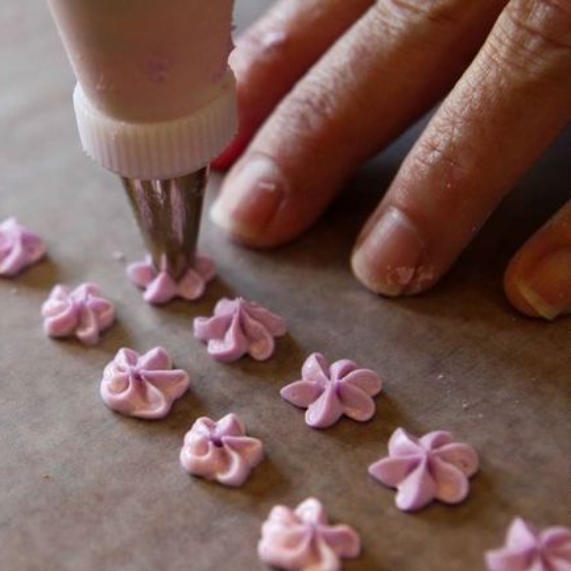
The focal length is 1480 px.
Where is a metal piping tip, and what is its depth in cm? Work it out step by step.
Position in the image: (169, 218)
Edge pixels: (166, 180), (176, 278)
Size in the image = √((176 - 166)² + (278 - 180)²) = 99 px
Real size ≈ 1.8 cm
Distance from the camera = focal length · real size / size in the image = 1480 · 1.8 / 99 = 26.9 cm
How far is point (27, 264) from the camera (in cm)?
29.0
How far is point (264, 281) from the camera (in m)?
0.281
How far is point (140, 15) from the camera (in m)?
0.220
